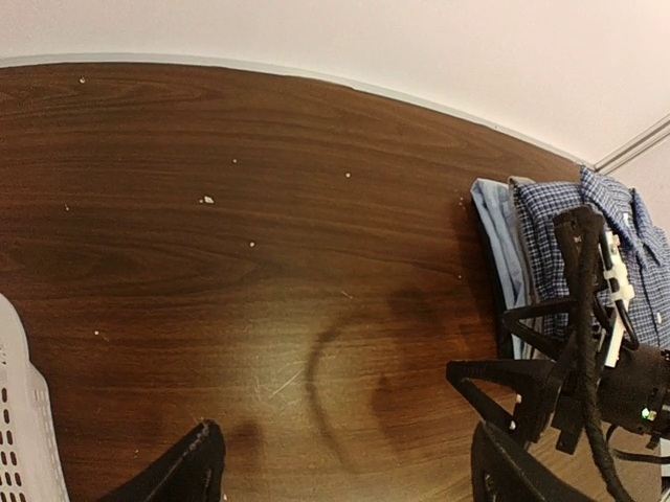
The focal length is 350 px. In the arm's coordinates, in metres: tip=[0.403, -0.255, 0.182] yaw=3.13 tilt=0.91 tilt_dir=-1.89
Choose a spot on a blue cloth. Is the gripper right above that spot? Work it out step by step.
Blue cloth: pixel (540, 201)
Spot straight below the gripper: (262, 420)
Error right in the image: about 0.214 m
Error up in the image: about 0.180 m
Image right, in the arm's axes = (cos(yaw), sin(yaw)) = (cos(3.13), sin(3.13)) = (-1.000, 0.012)
Image up, in the arm's axes = (-sin(yaw), cos(yaw)) = (-0.012, -1.000)
Move = error right * image right + error up * image up = 0.214 * (-1.000, 0.012) + 0.180 * (-0.012, -1.000) = (-0.216, -0.177) m
Target = tip + move = (0.403, -0.255) + (-0.216, -0.177) = (0.187, -0.432) m
Length of the move = sqrt((-0.216)^2 + (-0.177)^2) = 0.279 m
Lined up (within 0.02 m)? 0.279 >= 0.02, so no
